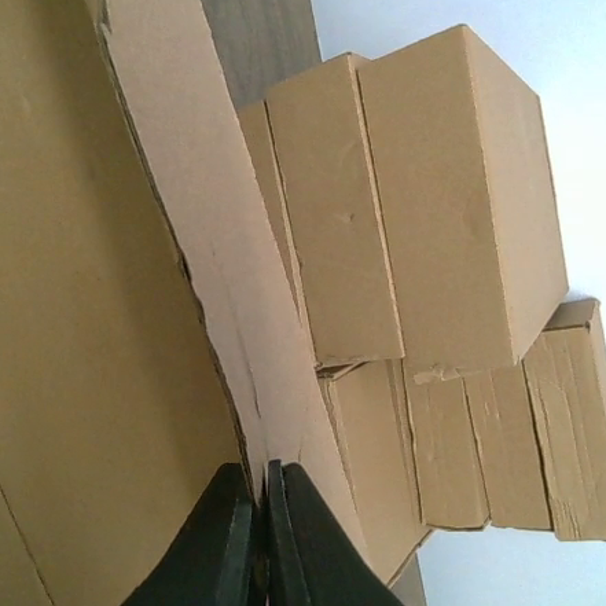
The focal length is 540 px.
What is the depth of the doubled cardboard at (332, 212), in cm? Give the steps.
Real size ≈ 18.0 cm
Edges: (313, 69), (353, 362)
Size in the image = √((353 - 313)² + (362 - 69)²) = 296 px
Distance = focal length · real size / size in the image = 540 · 18.0 / 296 = 32.8 cm
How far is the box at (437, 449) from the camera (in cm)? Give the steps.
Real size ≈ 5.4 cm
Edges: (413, 453), (476, 444)
Size in the image = √((476 - 413)² + (453 - 444)²) = 64 px
Distance = focal length · real size / size in the image = 540 · 5.4 / 64 = 45.6 cm
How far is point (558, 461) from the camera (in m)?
0.435
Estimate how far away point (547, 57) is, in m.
0.470
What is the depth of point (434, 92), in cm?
28.3
